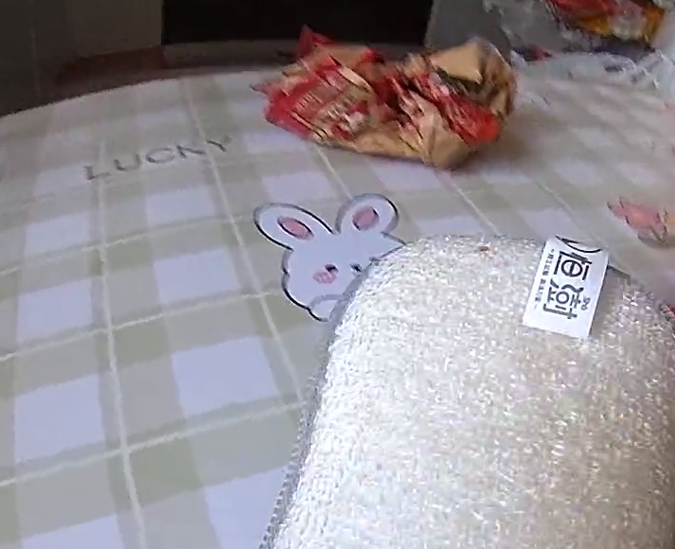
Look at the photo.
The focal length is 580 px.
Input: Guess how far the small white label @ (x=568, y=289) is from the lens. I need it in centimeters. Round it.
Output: approx. 12 cm
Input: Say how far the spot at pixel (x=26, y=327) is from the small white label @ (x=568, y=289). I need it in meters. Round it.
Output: approx. 0.21 m
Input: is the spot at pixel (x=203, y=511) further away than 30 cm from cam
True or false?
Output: false
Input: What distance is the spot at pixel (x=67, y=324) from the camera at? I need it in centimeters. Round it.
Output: approx. 23 cm
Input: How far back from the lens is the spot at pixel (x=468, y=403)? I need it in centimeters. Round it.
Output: approx. 11 cm
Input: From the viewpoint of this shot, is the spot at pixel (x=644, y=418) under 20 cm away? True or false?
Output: true
